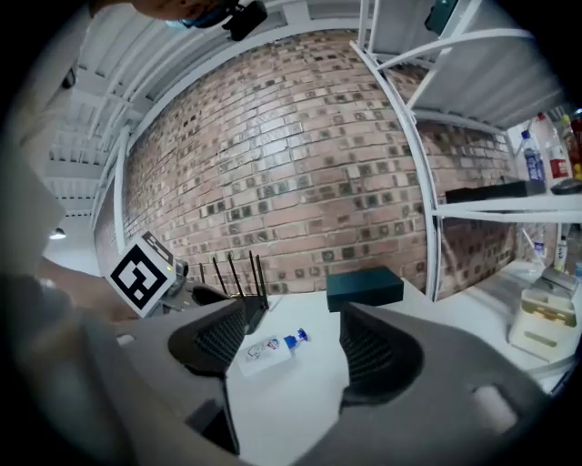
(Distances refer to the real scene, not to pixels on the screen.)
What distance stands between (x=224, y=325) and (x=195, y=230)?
2.540ft

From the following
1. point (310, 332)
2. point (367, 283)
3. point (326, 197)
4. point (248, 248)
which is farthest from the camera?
point (248, 248)

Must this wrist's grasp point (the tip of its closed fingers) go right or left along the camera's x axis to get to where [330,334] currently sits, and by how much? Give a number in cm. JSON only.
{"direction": "right", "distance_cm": 10.7}

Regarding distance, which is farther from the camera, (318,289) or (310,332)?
(318,289)

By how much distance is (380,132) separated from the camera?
0.426 m

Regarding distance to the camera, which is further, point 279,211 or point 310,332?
point 279,211

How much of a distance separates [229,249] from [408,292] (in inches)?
29.45

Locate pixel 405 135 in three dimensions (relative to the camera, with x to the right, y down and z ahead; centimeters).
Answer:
(47.0, -41.2, 40.1)

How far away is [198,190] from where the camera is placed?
636 millimetres

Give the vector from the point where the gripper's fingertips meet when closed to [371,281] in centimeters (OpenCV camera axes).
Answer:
(26.4, 10.0, 28.9)

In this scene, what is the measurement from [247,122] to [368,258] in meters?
0.819

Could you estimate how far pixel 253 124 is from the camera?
0.537 m

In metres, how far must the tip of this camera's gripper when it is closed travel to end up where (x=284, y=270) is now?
0.478

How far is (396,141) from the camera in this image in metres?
0.415

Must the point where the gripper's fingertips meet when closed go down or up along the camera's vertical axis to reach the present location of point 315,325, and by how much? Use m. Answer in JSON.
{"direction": "down", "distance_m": 0.209}

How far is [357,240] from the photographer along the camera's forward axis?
0.495 meters

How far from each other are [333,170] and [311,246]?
12.04 inches

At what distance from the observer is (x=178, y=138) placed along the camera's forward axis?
0.651 meters

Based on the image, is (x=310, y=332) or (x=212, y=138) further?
(x=212, y=138)

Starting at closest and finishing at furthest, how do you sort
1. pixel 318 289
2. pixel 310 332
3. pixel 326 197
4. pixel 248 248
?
pixel 310 332
pixel 326 197
pixel 318 289
pixel 248 248

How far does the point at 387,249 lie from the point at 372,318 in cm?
52.1

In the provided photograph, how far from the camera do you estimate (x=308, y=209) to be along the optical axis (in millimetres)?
525

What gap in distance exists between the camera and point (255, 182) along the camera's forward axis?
1.842 ft

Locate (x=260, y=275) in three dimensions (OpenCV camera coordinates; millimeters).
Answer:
(-107, 141, 455)

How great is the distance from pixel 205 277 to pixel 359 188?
86.7 cm

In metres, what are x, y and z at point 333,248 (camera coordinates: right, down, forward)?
(0.161, 0.054, 0.520)

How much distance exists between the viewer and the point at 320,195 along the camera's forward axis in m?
0.510
